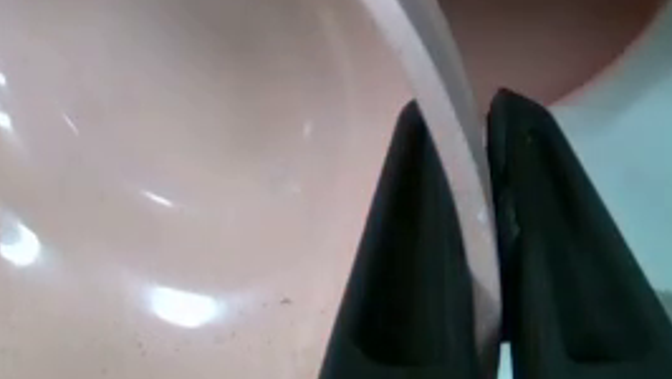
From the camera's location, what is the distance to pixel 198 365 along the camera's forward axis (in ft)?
0.549

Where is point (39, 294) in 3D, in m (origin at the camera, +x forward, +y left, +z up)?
(0.175, 0.059, -0.021)

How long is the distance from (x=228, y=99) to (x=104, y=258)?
4.3cm

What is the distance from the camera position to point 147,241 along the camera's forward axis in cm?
17.0

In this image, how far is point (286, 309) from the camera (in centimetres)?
16.2

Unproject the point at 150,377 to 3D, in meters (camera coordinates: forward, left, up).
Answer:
(0.169, 0.036, -0.037)

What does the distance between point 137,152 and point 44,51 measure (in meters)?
0.026

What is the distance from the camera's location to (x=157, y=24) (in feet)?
0.510

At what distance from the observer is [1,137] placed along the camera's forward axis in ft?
0.556

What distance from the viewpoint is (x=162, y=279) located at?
171 mm

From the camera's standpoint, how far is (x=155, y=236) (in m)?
0.170

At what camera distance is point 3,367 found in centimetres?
17.3

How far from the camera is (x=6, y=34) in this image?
0.161 metres

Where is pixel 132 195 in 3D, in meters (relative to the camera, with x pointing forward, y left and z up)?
(0.169, 0.040, -0.001)
